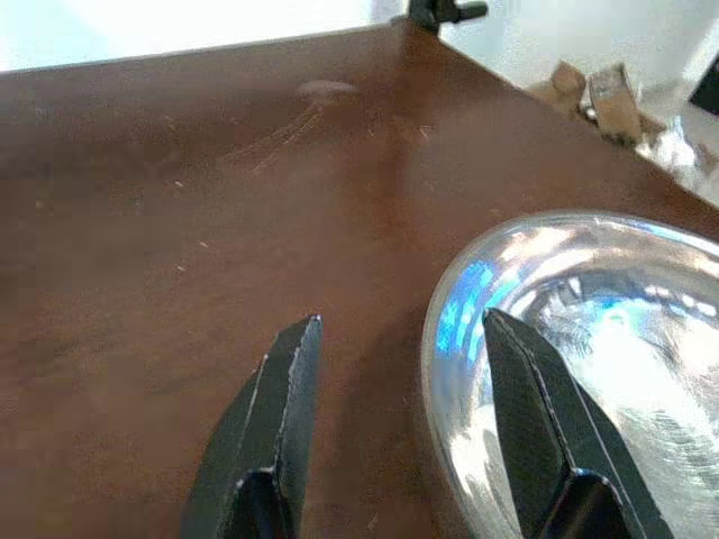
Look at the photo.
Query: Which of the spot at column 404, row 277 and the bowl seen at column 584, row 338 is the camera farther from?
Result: Looks like the spot at column 404, row 277.
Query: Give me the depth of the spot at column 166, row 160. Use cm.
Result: 33.1 centimetres or so.
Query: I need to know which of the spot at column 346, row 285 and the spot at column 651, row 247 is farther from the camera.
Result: The more distant is the spot at column 346, row 285.
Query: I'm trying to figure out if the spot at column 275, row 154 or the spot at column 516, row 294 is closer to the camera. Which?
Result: Going with the spot at column 516, row 294.
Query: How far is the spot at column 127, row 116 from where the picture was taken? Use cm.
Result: Approximately 37.1 centimetres.
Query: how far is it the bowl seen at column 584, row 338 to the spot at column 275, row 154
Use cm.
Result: approx 25.1 centimetres
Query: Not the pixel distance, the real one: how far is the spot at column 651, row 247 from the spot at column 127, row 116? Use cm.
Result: Just about 37.9 centimetres.
